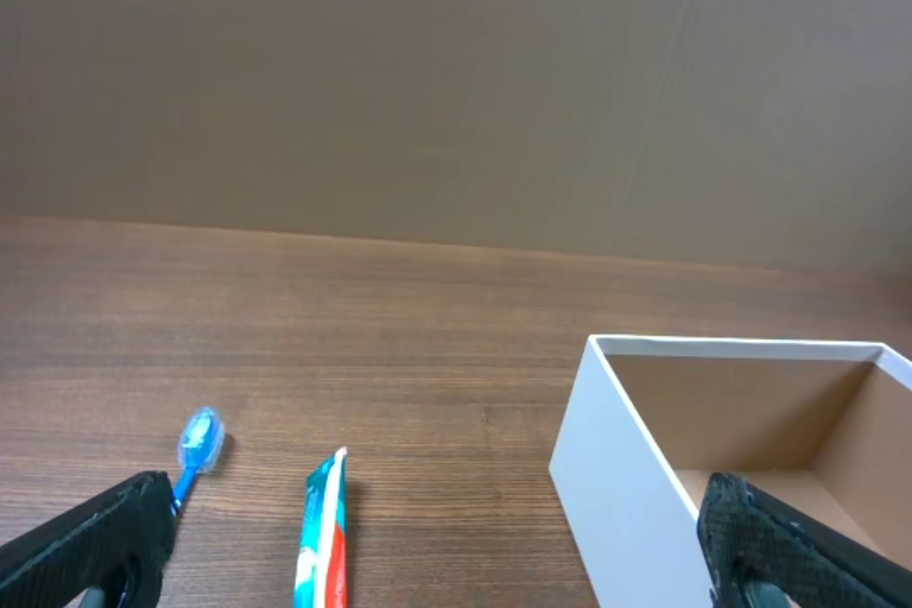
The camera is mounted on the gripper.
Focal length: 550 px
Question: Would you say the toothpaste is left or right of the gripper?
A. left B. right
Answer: A

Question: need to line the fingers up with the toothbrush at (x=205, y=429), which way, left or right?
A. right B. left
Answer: B

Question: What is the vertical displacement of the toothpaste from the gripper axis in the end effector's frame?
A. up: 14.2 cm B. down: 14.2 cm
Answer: B

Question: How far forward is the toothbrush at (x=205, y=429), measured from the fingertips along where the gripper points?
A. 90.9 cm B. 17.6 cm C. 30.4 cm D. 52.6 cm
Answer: B

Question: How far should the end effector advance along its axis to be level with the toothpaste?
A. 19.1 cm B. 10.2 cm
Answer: B

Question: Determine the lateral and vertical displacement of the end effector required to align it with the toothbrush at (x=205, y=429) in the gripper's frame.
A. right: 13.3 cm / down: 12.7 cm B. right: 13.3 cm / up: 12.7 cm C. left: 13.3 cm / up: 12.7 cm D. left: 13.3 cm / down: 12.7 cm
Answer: D

